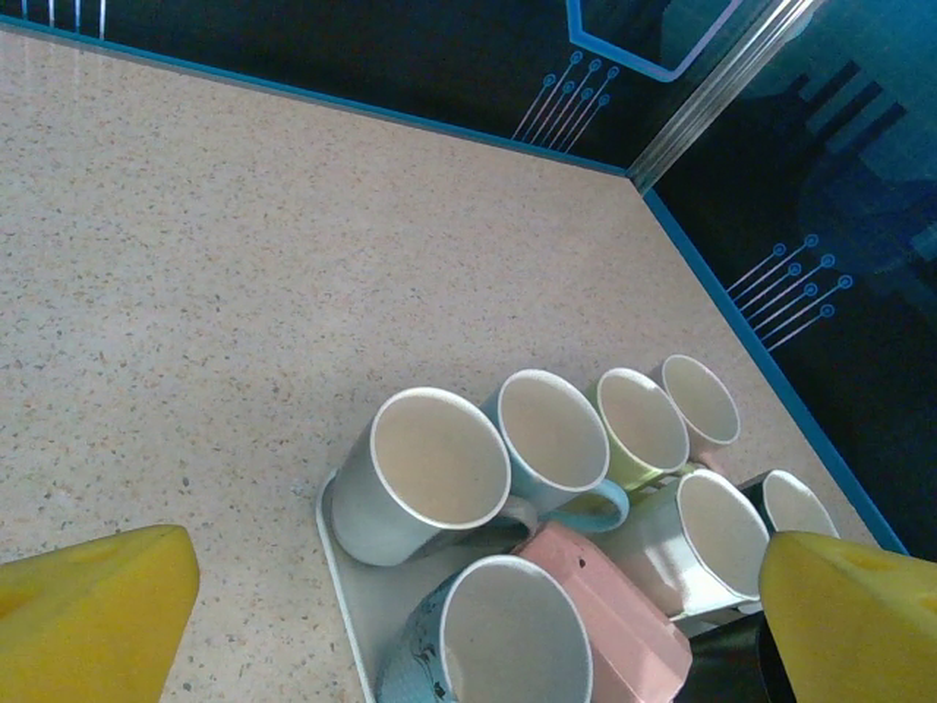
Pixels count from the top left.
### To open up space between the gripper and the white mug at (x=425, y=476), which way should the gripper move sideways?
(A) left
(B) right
(B)

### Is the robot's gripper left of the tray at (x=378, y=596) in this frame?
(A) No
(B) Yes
(A)

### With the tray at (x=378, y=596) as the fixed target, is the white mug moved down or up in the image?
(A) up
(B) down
(B)

